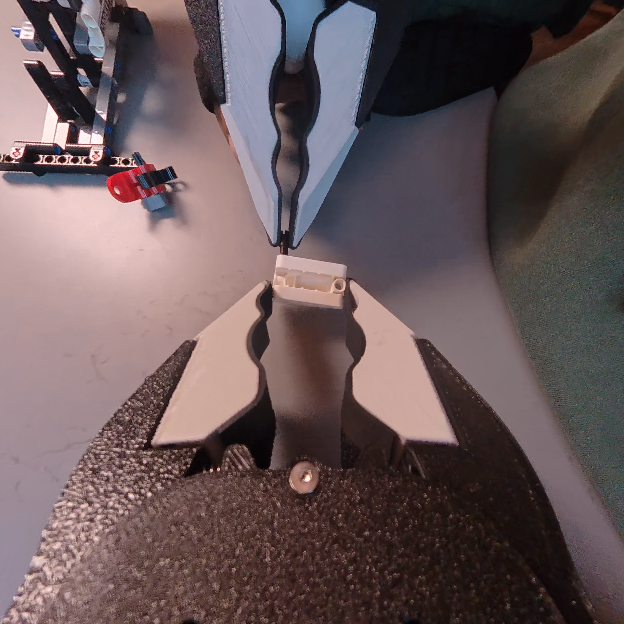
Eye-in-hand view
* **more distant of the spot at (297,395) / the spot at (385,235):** The spot at (385,235).
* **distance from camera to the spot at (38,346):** 14.8 cm.
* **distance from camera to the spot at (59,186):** 17.9 cm.
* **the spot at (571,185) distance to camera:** 14.2 cm.
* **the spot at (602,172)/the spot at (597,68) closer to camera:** The spot at (602,172).
